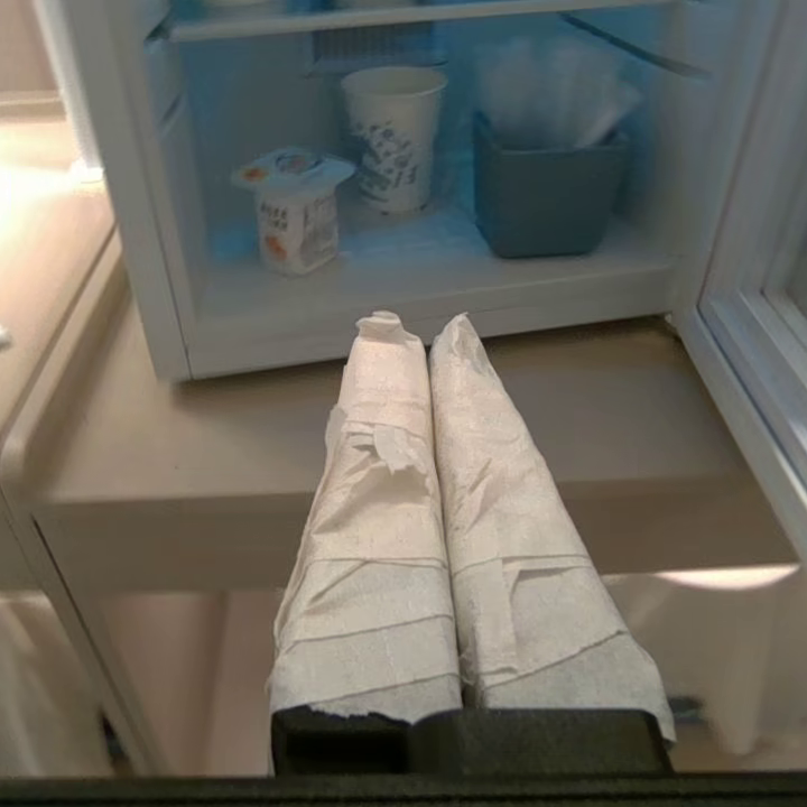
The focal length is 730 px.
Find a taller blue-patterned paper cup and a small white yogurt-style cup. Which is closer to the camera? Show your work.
Taller blue-patterned paper cup: pixel (392, 136), depth: about 50.3 cm
Small white yogurt-style cup: pixel (294, 211), depth: about 44.8 cm
Depths: 44.8 < 50.3
Closer to the camera: small white yogurt-style cup
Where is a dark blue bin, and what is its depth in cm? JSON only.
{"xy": [546, 184], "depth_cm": 44.5}
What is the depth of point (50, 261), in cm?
62.2
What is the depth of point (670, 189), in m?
0.46
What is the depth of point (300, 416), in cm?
45.3
